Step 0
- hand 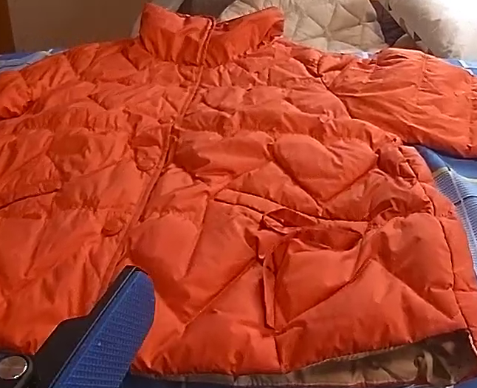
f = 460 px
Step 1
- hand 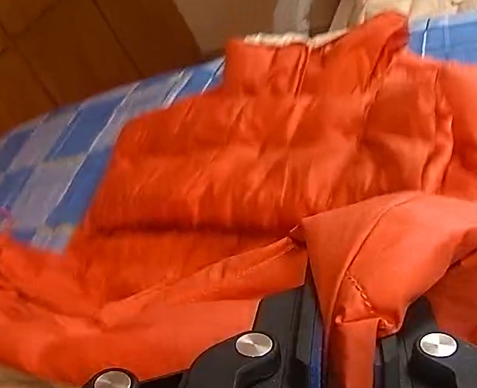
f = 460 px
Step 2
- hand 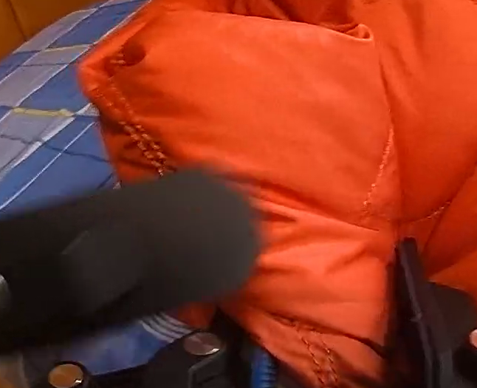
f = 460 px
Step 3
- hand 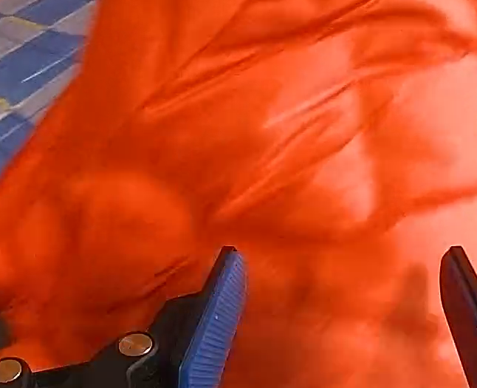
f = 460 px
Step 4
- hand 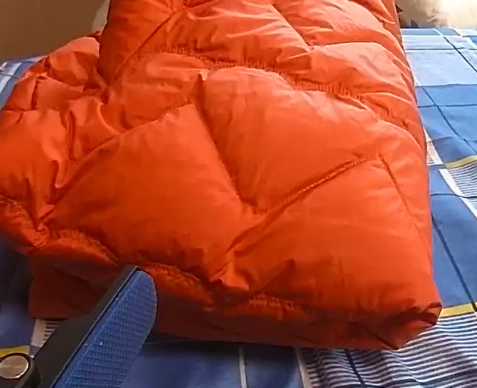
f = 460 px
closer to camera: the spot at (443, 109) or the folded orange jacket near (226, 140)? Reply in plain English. For the spot at (443, 109) versus the folded orange jacket near (226, 140), closer to the camera is the folded orange jacket near (226, 140).
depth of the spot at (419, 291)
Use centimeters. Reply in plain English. The camera's distance to the spot at (419, 291) comes out to 20.2 cm.
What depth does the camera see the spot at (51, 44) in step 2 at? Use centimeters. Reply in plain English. The distance from the camera to the spot at (51, 44) in step 2 is 70.3 cm.
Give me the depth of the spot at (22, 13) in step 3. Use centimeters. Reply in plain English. The spot at (22, 13) in step 3 is at a depth of 71.3 cm.
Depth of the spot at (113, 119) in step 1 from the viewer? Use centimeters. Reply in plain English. The distance from the camera to the spot at (113, 119) in step 1 is 78.4 cm.
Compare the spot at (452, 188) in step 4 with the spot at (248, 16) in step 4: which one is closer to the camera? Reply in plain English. Looking at the spot at (452, 188) in step 4 and the spot at (248, 16) in step 4, what sits nearer the lens is the spot at (248, 16) in step 4.
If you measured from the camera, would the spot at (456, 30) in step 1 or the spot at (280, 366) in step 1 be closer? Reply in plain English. Out of the spot at (456, 30) in step 1 and the spot at (280, 366) in step 1, closest to the camera is the spot at (280, 366) in step 1.
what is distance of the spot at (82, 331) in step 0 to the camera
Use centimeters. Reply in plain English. In camera coordinates, the spot at (82, 331) in step 0 has a depth of 9.4 cm.
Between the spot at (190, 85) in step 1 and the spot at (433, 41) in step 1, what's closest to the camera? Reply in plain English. For the spot at (190, 85) in step 1 versus the spot at (433, 41) in step 1, closer to the camera is the spot at (433, 41) in step 1.
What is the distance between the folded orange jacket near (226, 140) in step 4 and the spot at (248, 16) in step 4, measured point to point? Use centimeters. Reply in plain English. The estimated distance from the spot at (248, 16) in step 4 to the folded orange jacket near (226, 140) in step 4 is 10.4 cm.
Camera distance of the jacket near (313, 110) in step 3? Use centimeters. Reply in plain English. The depth of the jacket near (313, 110) in step 3 is 15.0 cm.
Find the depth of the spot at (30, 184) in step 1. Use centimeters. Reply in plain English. The estimated depth of the spot at (30, 184) in step 1 from the camera is 80.6 cm.
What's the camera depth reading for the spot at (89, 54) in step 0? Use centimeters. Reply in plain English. The image puts the spot at (89, 54) in step 0 at a depth of 64.5 cm.
